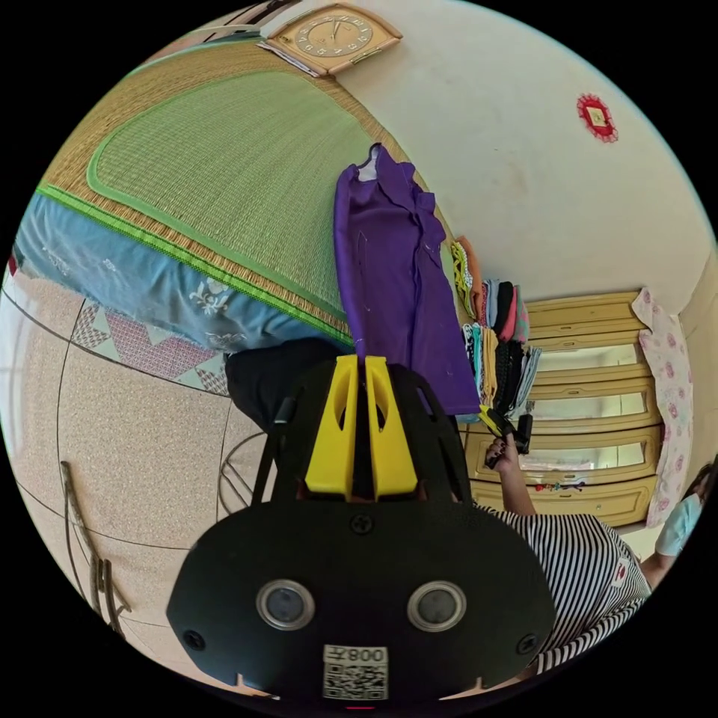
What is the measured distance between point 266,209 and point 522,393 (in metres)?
1.506

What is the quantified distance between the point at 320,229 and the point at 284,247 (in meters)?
0.108

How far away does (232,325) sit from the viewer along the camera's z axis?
0.335 m

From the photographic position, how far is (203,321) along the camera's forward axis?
294mm

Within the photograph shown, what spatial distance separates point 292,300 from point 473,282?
1.096 m

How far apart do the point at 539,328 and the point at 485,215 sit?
3.717ft

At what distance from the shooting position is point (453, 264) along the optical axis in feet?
3.513

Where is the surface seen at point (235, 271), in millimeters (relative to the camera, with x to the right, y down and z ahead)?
(-169, -127, 237)

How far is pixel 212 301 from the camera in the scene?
0.841ft

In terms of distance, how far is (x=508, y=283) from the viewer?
4.242 ft

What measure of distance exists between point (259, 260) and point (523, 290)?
2.090 metres

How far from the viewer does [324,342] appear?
0.379m

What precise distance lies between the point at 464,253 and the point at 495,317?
0.541m

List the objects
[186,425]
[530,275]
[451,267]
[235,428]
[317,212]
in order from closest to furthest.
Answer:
[317,212]
[186,425]
[235,428]
[451,267]
[530,275]

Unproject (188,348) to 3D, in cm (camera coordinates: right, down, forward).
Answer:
(-68.0, -6.7, 66.2)

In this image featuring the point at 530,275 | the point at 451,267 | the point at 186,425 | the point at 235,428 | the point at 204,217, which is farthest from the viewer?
the point at 530,275

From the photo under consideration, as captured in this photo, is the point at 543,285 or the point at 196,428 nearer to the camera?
the point at 196,428

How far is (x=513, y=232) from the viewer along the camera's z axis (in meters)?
1.022

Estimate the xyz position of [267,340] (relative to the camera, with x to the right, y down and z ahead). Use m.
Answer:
(-0.190, -0.051, 0.398)

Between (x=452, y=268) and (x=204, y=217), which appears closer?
(x=204, y=217)

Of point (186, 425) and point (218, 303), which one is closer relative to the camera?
point (218, 303)

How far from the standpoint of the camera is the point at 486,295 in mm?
1354

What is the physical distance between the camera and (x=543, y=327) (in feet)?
4.765
